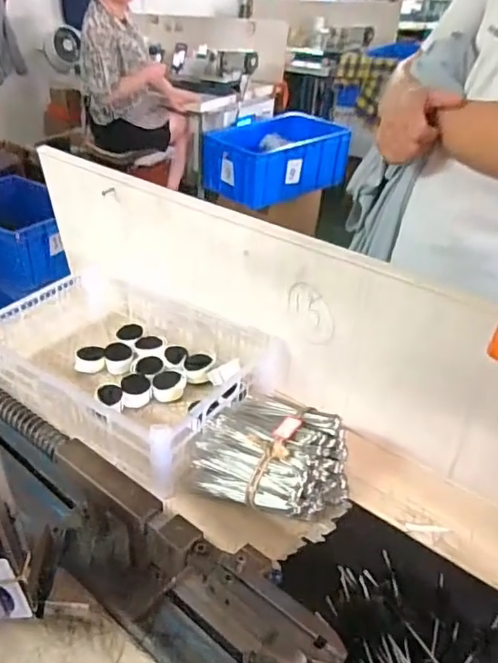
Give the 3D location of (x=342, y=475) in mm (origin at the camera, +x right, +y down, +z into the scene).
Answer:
(118, 188, 685)

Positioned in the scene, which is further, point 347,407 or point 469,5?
point 469,5

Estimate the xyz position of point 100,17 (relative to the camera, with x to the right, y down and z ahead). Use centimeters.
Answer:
(-55.0, -111.2, 205.6)

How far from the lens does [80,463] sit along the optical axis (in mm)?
501

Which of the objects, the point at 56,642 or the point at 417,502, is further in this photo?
the point at 417,502

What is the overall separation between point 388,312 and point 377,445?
0.204 metres

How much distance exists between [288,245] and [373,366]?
0.191 m

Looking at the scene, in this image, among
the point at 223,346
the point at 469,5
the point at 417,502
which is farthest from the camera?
the point at 469,5

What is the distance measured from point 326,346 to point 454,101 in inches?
15.41

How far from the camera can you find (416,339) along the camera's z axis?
66.0 cm

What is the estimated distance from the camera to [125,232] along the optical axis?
886 millimetres

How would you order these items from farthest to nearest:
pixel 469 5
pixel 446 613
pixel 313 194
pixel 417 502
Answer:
pixel 313 194 → pixel 469 5 → pixel 417 502 → pixel 446 613

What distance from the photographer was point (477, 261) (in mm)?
945

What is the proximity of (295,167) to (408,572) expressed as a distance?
7.010ft

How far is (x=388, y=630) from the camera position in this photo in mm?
506

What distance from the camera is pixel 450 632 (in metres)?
0.527

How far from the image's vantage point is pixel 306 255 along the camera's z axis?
697mm

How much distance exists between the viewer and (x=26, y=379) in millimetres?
768

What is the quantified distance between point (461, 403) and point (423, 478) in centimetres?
13.0

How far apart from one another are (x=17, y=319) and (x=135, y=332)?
19.8 centimetres

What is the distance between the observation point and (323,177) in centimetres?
257.5

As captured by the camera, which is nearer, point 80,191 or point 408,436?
point 408,436

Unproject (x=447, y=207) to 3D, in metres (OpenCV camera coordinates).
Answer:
(0.301, -0.183, 0.930)
